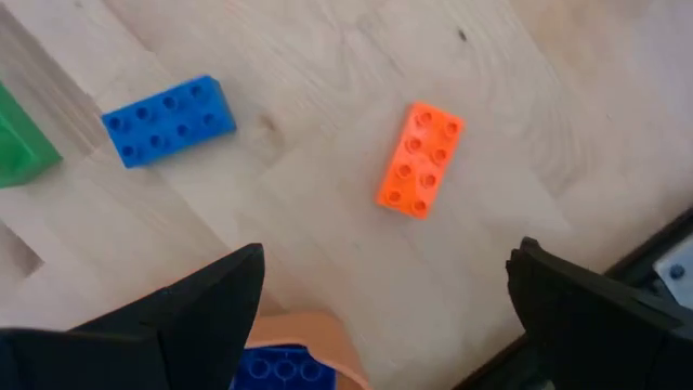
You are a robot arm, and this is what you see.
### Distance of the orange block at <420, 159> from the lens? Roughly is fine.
About 20 cm

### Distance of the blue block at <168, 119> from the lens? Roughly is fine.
About 19 cm

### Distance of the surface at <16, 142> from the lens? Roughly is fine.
About 19 cm

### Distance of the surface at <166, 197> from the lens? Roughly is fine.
About 21 cm

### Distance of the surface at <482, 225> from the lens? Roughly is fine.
About 23 cm

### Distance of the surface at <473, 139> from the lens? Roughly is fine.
About 22 cm

